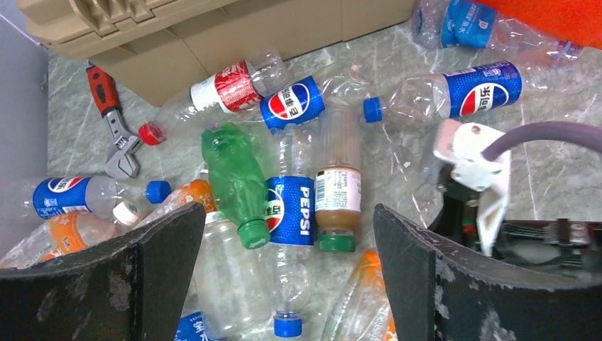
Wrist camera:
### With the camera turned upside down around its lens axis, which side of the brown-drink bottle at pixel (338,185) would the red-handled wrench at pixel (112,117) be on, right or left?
right

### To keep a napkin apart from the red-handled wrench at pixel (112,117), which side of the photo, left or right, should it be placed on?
right

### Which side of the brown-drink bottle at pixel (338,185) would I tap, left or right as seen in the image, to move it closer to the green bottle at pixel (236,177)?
right

